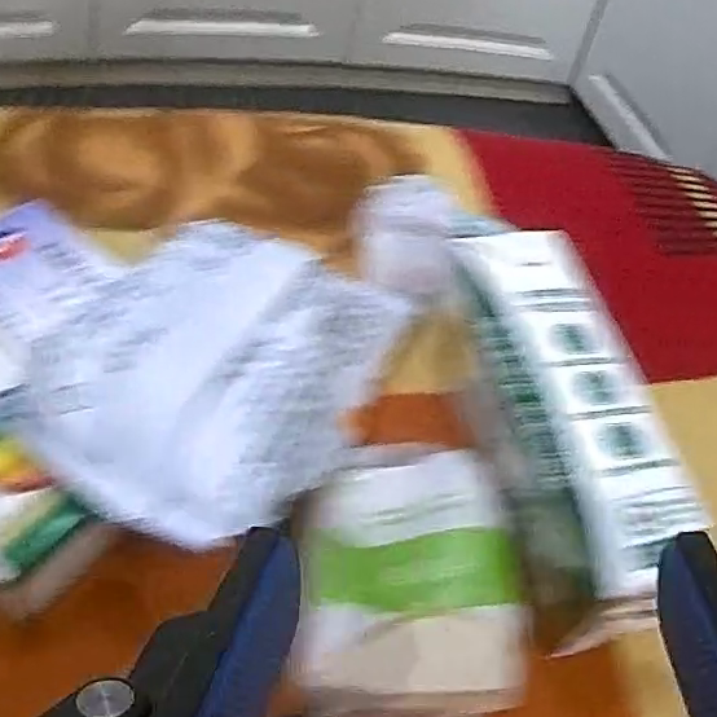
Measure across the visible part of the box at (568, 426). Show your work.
True size: about 4.7 cm
Endpoints: (489, 453), (650, 400)
Size in pixels = sqrt((650 - 489)^2 + (453 - 400)^2) = 169 px
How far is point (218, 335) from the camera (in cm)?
19.6
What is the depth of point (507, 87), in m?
1.501
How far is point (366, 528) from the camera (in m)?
0.202
